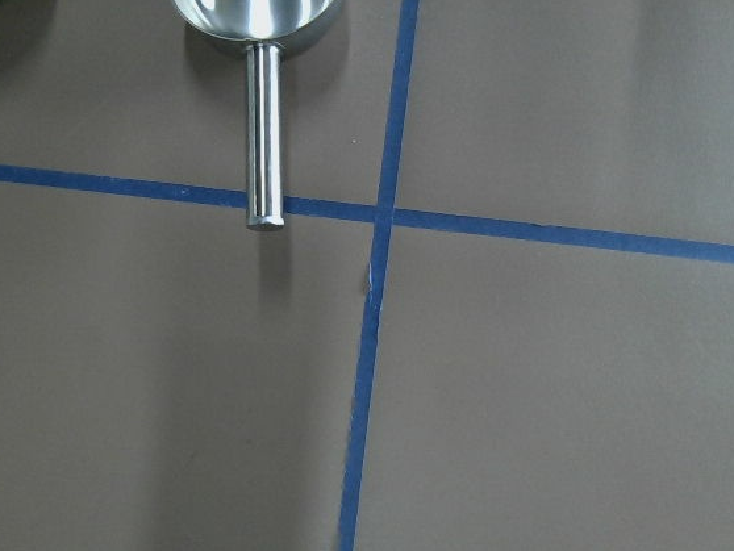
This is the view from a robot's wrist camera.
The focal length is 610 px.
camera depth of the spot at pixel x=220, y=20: 32.7 centimeters
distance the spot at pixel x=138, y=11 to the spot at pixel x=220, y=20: 6.5 centimeters
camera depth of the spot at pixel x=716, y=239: 34.4 centimeters
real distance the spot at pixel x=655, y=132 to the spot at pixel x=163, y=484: 34.6 centimeters
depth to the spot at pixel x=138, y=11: 35.6 centimeters
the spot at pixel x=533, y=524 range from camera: 34.5 centimeters
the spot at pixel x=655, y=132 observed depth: 34.6 centimeters
